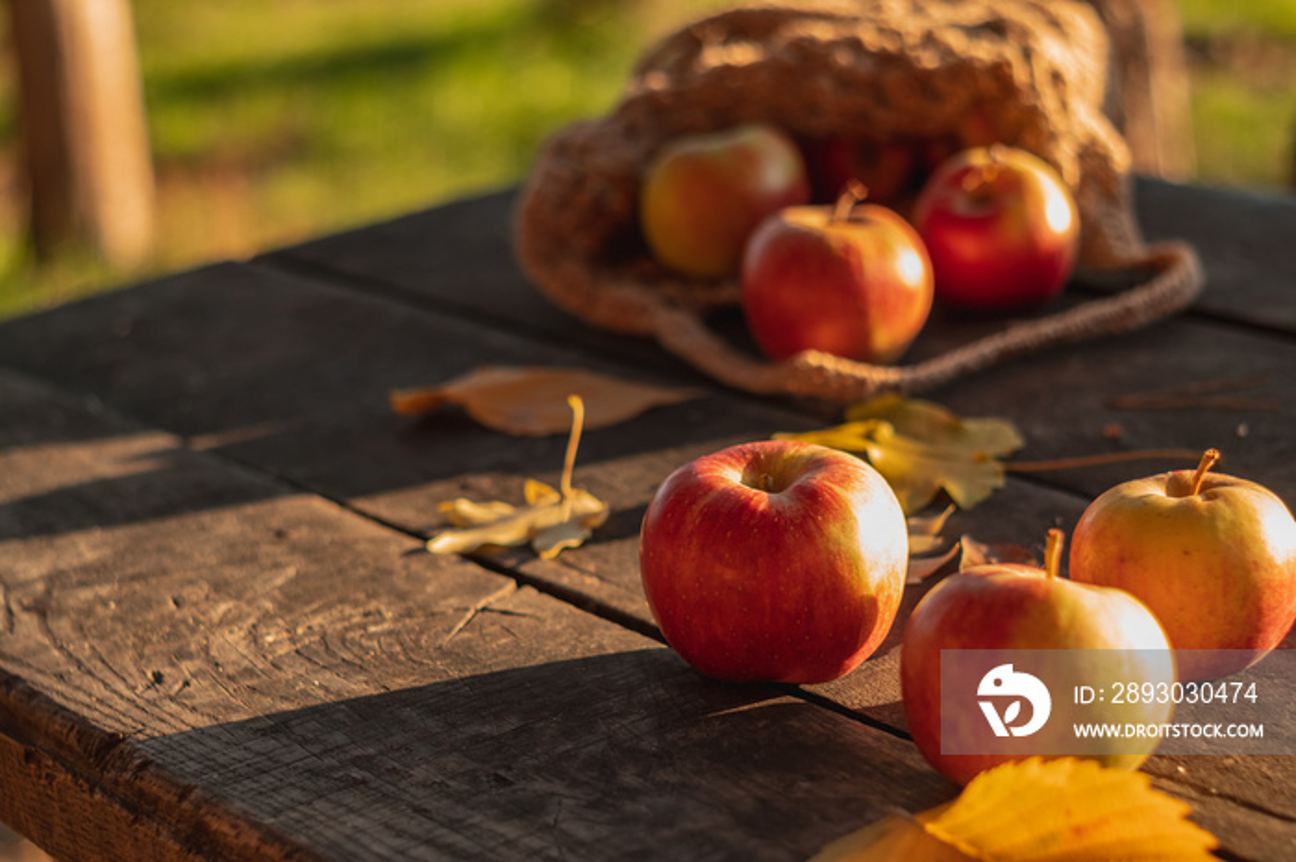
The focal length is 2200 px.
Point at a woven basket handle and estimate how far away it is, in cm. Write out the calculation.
Position in the image: (948, 365)
Edge pixels: (663, 346), (1200, 291)
Apparent size = √((1200 - 663)² + (346 - 291)²) = 540 px
Actual size ≈ 22.0 cm
Distance = focal length · actual size / apparent size = 2200 · 22.0 / 540 = 89.6 cm
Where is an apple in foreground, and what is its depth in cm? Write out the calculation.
Position in the image: (1035, 637)
Edge pixels: (900, 674), (1172, 653)
Apparent size = √((1172 - 900)² + (674 - 653)²) = 273 px
Actual size ≈ 7.1 cm
Distance = focal length · actual size / apparent size = 2200 · 7.1 / 273 = 57.2 cm
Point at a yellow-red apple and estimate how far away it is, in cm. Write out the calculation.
Position in the image: (774, 561)
Edge pixels: (639, 565), (906, 559)
Apparent size = √((906 - 639)² + (565 - 559)²) = 267 px
Actual size ≈ 7.6 cm
Distance = focal length · actual size / apparent size = 2200 · 7.6 / 267 = 62.6 cm
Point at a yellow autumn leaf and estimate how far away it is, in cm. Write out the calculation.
Position in the image: (537, 396)
Edge pixels: (389, 396), (700, 393)
Apparent size = √((700 - 389)² + (396 - 393)²) = 311 px
Actual size ≈ 12.2 cm
Distance = focal length · actual size / apparent size = 2200 · 12.2 / 311 = 86.3 cm
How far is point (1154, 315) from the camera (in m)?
0.922
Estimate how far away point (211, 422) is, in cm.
86.9
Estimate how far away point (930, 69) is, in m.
0.958
